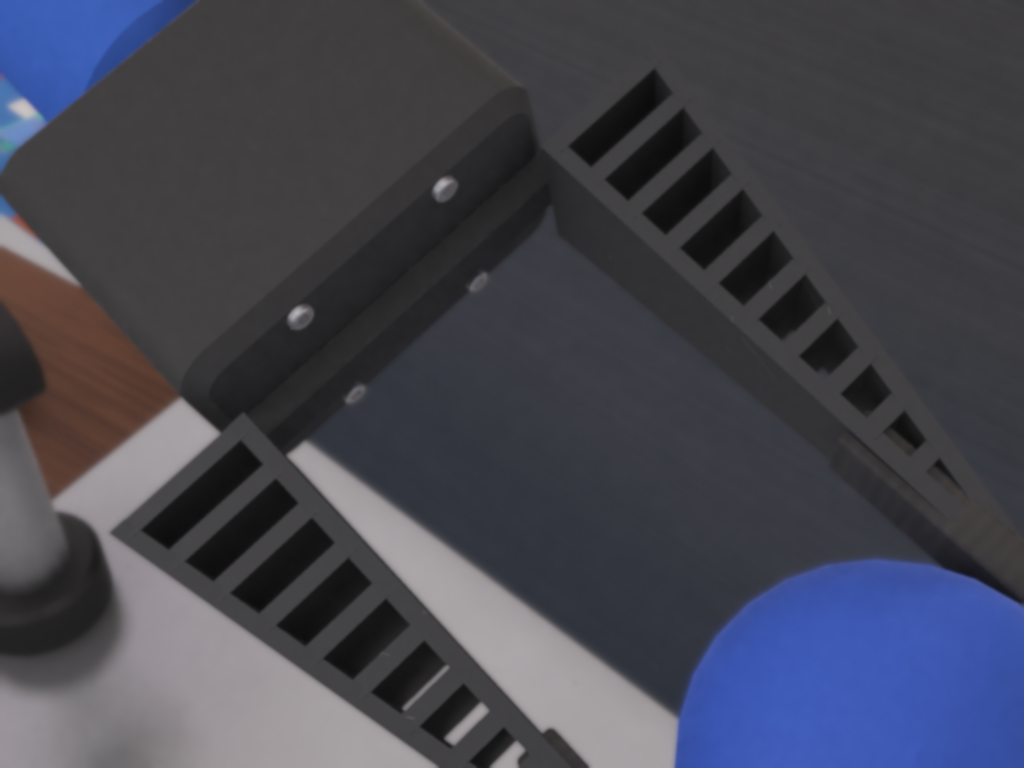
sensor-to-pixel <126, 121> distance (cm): 22.4
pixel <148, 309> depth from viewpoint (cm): 21.0
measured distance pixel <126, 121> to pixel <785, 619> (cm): 14.4
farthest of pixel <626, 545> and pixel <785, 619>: pixel <626, 545>
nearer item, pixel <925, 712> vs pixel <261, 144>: pixel <925, 712>
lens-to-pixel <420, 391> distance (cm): 113.6
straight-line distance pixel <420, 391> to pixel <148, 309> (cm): 92.6
